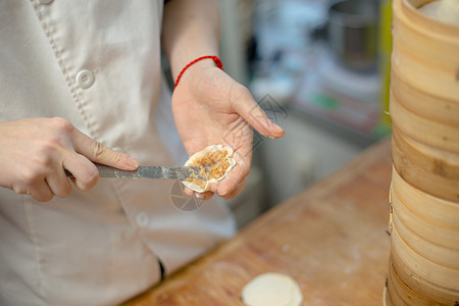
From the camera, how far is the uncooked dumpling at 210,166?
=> 74.3 cm
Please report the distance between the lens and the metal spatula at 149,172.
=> 69.3 cm
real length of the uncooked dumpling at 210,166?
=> 6.3 cm
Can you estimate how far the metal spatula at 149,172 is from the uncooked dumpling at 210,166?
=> 7.9 cm
